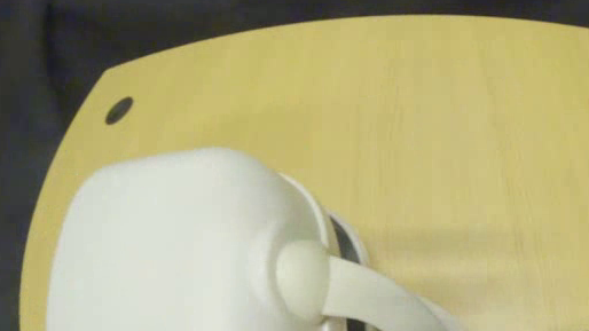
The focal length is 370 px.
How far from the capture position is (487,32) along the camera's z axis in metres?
0.568

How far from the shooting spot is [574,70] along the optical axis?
0.467 m

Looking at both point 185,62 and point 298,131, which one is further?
point 185,62

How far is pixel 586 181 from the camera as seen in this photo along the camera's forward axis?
1.130ft

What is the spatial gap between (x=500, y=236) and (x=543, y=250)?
5.3cm

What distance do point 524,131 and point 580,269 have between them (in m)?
0.227

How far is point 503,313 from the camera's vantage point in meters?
0.288

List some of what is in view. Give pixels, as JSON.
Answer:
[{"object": "suitcase handle", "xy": [413, 329]}, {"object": "white suitcase", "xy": [195, 329]}]

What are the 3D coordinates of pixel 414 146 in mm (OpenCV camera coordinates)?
(149, -29, 444)

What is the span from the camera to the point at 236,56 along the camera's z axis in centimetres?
67.6

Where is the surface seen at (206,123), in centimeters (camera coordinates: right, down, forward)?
(-14.5, -7.7, 57.5)

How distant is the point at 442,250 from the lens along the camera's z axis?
350 mm

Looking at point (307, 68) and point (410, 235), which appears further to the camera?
point (307, 68)

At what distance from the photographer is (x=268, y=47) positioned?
26.30 inches

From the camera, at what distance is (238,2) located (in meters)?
0.857

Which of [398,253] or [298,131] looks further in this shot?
[298,131]

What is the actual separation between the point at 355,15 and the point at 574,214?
70.0 cm

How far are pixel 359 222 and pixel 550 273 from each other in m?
0.222
